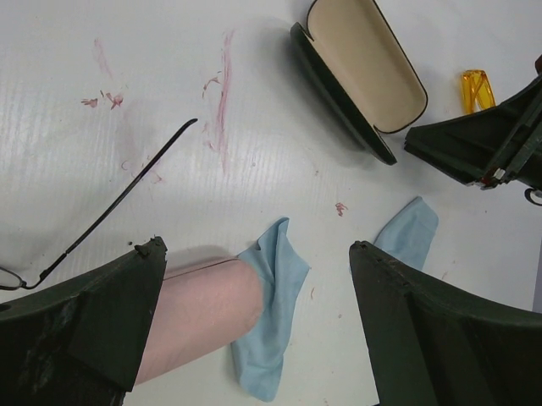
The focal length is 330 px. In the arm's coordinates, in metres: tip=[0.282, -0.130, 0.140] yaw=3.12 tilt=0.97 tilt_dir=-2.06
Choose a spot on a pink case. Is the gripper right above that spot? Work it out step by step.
Pink case: at (209, 304)
Where the gripper would land: (174, 225)
Offset right in the picture ≈ 0.013 m
Offset up in the picture ≈ -0.055 m
Picture right, in the arm's axes = (cos(yaw), sin(yaw)) = (cos(3.12), sin(3.12)) = (-1.000, 0.022)
Picture up, in the arm's axes = (-sin(yaw), cos(yaw)) = (-0.022, -1.000)
Move = offset right × picture right + offset up × picture up = 0.013 × (-1.000, 0.022) + (-0.055) × (-0.022, -1.000) = (-0.012, 0.055) m
Target = tip + move = (0.282, -0.130) + (-0.012, 0.055) = (0.270, -0.075) m
Distance to move = √((-0.012)² + 0.055²) = 0.056 m
Lined up (within 0.02 m)? 0.056 ≥ 0.02, so no
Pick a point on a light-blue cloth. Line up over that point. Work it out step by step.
Light-blue cloth: at (258, 351)
Where the gripper would land: (174, 225)
Offset right in the picture ≈ 0.072 m
Offset up in the picture ≈ -0.117 m
Picture right, in the arm's axes = (cos(yaw), sin(yaw)) = (cos(3.12), sin(3.12)) = (-1.000, 0.022)
Picture up, in the arm's axes = (-sin(yaw), cos(yaw)) = (-0.022, -1.000)
Move = offset right × picture right + offset up × picture up = 0.072 × (-1.000, 0.022) + (-0.117) × (-0.022, -1.000) = (-0.069, 0.119) m
Target = tip + move = (0.282, -0.130) + (-0.069, 0.119) = (0.213, -0.011) m
Distance to move = √((-0.069)² + 0.119²) = 0.138 m
Lined up before moving (within 0.02 m)? 0.138 ≥ 0.02, so no
